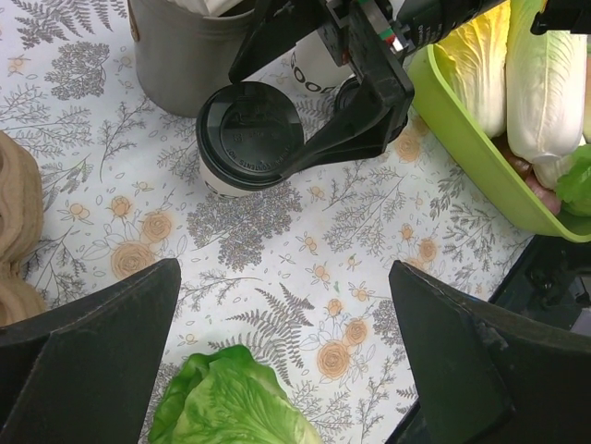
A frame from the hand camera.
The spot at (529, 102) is 11.9 centimetres above the work surface.
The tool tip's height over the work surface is 23.9 centimetres.
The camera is 38.1 centimetres above the work surface.
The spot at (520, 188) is 7.8 centimetres above the work surface.
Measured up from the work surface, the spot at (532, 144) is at 11.4 centimetres.
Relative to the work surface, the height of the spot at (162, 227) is 0.0 centimetres.
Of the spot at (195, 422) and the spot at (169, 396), the spot at (169, 396) is lower.
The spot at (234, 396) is 8.0 centimetres above the work surface.
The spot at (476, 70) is 8.0 centimetres above the work surface.
